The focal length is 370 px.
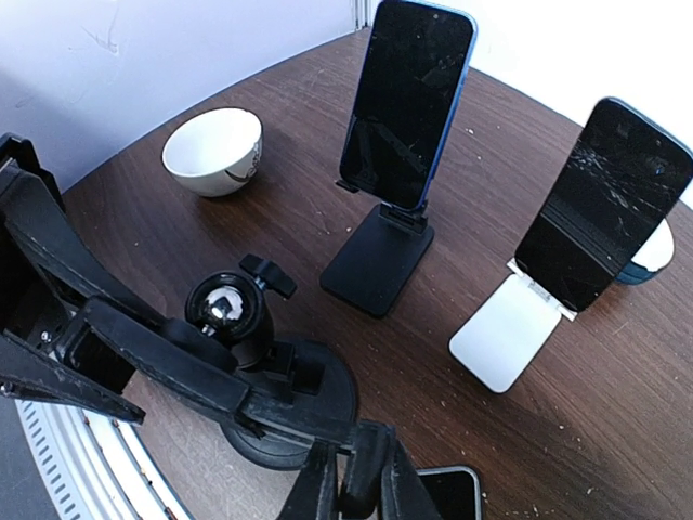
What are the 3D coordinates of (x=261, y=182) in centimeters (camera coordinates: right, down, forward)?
(-10.7, -8.9, 42.1)

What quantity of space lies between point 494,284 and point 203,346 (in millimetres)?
302

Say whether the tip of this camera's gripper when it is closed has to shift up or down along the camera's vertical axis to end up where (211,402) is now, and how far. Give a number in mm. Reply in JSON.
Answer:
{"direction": "up", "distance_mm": 18}

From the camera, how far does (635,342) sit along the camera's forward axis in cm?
29.5

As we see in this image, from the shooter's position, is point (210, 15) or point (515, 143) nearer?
point (515, 143)

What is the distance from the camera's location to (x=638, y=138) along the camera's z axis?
152 mm

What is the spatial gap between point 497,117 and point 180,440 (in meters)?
0.560

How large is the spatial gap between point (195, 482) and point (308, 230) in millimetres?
266

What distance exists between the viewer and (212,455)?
25.8cm

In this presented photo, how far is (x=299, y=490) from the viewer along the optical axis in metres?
0.065

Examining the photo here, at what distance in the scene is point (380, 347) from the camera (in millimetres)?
310

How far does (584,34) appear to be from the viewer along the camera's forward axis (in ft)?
1.342

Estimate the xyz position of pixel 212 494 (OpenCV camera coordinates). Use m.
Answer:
(-0.112, 0.191, 0.240)

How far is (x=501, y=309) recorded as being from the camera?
31.7 centimetres

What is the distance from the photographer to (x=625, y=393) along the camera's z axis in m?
0.269

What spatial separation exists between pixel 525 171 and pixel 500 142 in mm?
60

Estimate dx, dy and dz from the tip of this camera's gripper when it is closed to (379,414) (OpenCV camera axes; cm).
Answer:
(2.1, 7.2, 18.6)

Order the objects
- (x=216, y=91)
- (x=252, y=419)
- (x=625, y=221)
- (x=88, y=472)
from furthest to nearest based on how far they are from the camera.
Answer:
(x=216, y=91), (x=88, y=472), (x=625, y=221), (x=252, y=419)

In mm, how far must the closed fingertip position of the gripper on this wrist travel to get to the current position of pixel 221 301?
62

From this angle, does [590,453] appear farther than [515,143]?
No

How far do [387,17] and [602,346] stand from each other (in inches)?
13.58

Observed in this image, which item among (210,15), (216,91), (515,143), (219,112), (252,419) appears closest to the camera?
(252,419)

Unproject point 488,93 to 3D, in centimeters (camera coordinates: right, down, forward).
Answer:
(22.2, -26.5, 52.7)

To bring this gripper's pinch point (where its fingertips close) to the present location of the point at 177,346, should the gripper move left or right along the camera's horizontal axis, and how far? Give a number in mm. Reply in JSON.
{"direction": "left", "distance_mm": 52}

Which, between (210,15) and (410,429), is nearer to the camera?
(410,429)

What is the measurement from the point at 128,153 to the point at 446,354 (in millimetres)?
516

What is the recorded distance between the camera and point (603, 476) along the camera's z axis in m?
0.230
